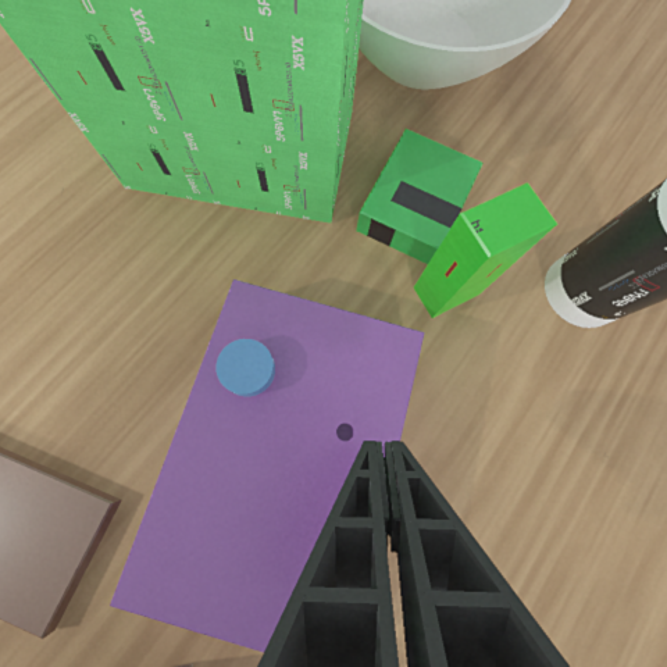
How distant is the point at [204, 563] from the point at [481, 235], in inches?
6 inches.
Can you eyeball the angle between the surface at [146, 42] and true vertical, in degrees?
0°.
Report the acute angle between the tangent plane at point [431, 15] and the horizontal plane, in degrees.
0°.
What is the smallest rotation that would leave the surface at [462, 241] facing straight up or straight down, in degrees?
90°.
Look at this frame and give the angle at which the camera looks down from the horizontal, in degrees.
75°.
